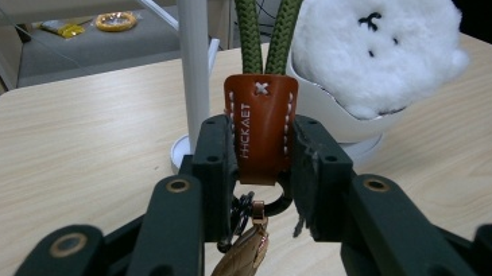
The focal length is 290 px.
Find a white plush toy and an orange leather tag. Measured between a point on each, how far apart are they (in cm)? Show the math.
White plush toy: at (375, 49), depth ≈ 25.5 cm
Orange leather tag: at (260, 94), depth ≈ 9.6 cm
Gap in the image plane ≈ 12.6 cm
Depth gap = 25.5 − 9.6 = 15.9 cm
Distance = √(gap in the image plane² + depth gap²) = √(12.6² + 15.9²) = 20.3 cm
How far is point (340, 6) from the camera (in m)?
0.250
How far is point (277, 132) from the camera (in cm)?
9.9
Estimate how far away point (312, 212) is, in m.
0.080
